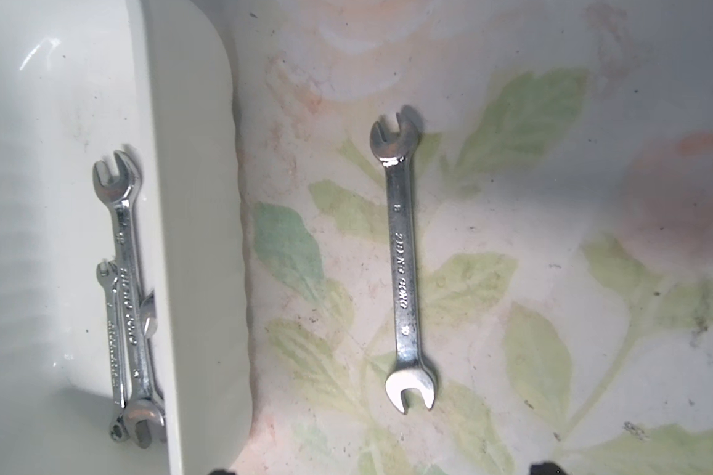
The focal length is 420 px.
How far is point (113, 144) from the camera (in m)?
0.22
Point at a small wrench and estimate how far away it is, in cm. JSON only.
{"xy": [393, 146], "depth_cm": 17.7}
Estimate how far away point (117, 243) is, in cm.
22.7
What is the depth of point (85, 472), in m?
0.22
